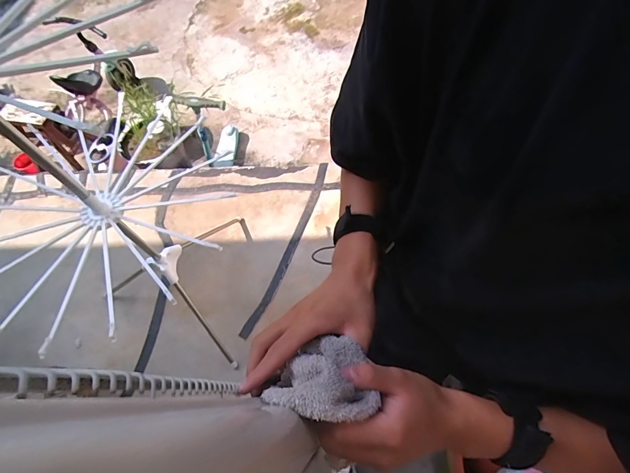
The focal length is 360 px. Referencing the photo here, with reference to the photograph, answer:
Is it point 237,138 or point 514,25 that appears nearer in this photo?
point 514,25

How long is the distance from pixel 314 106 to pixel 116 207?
77.15 inches

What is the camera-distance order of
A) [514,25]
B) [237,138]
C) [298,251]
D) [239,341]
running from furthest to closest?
[237,138] > [298,251] > [239,341] > [514,25]

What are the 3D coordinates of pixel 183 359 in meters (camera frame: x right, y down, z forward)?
(-0.537, 0.502, 1.452)

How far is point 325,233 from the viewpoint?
5.356ft

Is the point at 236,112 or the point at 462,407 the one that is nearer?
the point at 462,407

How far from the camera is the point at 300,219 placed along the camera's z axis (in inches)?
66.44

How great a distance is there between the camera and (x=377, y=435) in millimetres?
261

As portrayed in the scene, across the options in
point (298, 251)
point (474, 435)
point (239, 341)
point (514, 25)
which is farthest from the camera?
point (298, 251)

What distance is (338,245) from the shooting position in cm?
38.6

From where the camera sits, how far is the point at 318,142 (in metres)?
2.462

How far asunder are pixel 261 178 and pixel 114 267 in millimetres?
836

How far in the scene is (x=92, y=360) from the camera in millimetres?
1433

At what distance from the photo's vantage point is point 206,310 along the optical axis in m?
1.499

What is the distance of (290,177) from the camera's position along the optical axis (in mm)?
1826

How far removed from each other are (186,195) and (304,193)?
0.625m

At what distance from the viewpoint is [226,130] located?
255.4 cm

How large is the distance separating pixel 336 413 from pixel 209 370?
1.342m

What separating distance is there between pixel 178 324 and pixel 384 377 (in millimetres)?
1425

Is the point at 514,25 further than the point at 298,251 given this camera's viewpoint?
No

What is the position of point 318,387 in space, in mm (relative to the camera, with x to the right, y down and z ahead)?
(2, 108, 253)

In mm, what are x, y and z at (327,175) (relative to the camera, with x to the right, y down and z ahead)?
(64, -311, 1807)

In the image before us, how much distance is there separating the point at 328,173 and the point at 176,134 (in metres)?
1.003
